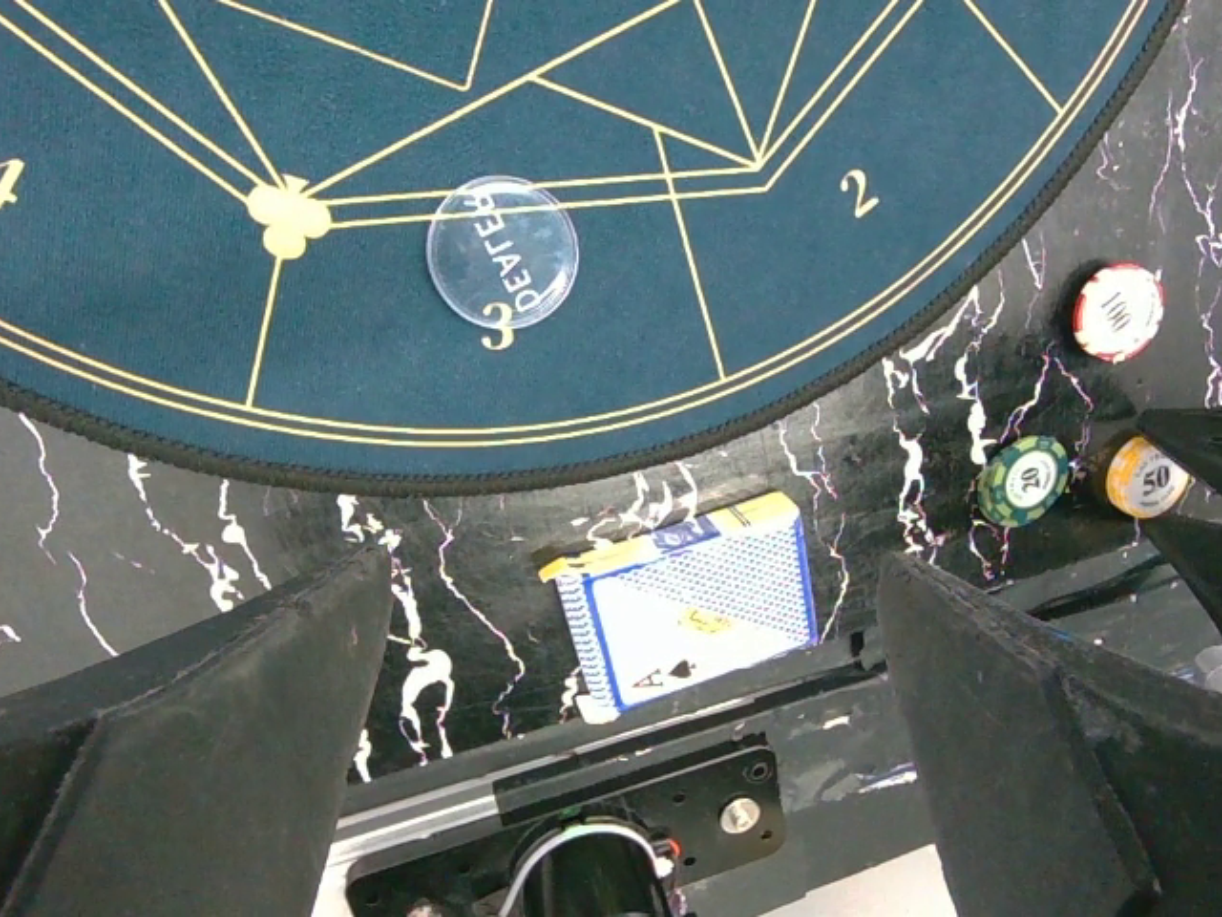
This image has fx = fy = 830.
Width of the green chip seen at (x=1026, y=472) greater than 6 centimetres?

no

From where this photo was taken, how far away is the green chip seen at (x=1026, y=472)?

36.8 centimetres

